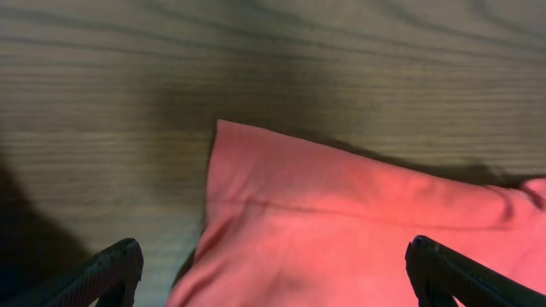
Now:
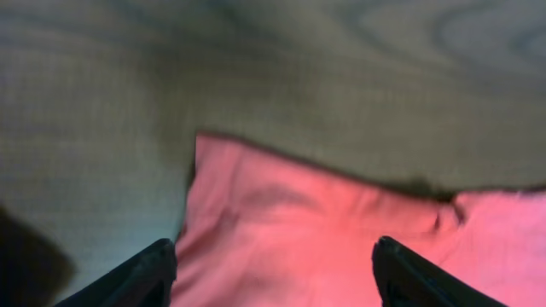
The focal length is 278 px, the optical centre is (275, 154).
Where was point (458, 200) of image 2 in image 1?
[529, 187]
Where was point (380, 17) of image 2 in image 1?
out of view
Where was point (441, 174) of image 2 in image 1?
[504, 154]
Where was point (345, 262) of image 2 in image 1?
[395, 260]
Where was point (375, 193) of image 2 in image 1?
[424, 179]
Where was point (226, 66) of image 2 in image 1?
[245, 49]
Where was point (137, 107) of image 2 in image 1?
[156, 96]
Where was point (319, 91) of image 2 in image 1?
[347, 68]
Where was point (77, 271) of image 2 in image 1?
hidden
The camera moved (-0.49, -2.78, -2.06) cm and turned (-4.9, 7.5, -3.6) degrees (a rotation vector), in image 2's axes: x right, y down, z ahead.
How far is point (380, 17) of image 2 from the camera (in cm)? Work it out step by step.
Match in image 1: out of view, so can't triangulate
Depth by eye: about 24.1 cm
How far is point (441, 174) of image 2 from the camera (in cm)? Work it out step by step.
Match in image 1: (504, 154)
Lens distortion: small
Corrected for the turn = (504, 154) rotated by (4.9, -7.5, 3.6) degrees = (449, 143)
Parallax in y = 143 - 174 = -31 px
Pixels from centre = 143 - 154 = -11 px
Depth = (focal length * move down - pixels from centre * move ahead) / parallax = (278 * (-2.78) - (-11) * (-2.06)) / (-31) = (-772.84 - 22.66) / (-31) = -795.5 / (-31) = 25.7 cm
